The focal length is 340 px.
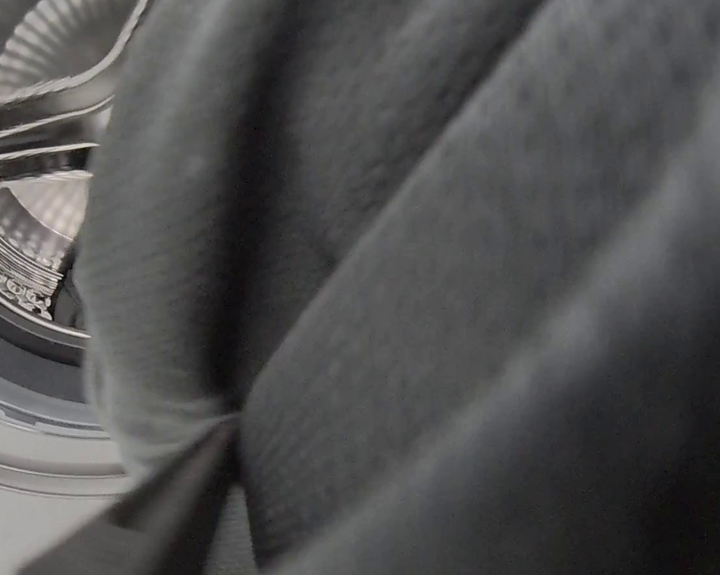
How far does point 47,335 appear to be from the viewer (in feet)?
0.560

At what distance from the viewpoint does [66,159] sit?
0.280m

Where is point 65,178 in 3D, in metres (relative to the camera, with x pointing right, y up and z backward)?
(-0.346, 0.120, -0.292)

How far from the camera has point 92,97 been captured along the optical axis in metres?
0.255

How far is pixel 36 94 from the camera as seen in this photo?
22.1 cm

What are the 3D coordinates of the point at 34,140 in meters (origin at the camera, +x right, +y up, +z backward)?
(-0.360, 0.153, -0.245)

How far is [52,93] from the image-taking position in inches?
9.05

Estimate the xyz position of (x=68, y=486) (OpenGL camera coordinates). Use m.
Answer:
(-0.191, -0.144, -0.161)

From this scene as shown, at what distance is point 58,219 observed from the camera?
0.314m

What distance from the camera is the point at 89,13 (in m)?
0.212

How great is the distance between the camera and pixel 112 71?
0.831 ft

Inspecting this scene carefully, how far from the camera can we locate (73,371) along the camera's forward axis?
172 mm
